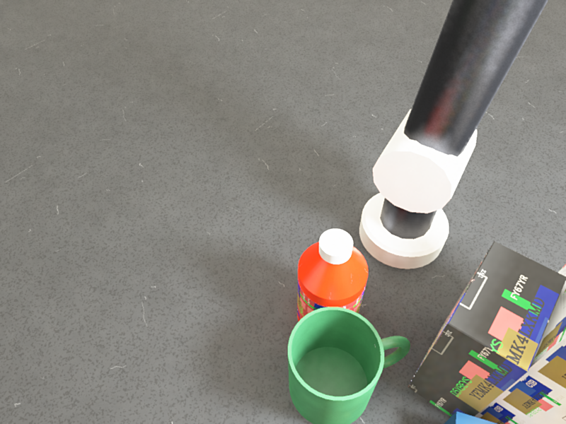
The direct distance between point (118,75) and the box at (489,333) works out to 765 millimetres.
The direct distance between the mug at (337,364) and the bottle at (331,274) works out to 126 millimetres.
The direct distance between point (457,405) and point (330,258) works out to 189 millimetres.
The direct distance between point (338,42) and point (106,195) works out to 545 millimetres.
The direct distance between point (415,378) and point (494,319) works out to 128 millimetres.
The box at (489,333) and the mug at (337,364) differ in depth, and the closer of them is the box.
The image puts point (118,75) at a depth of 827 millimetres.
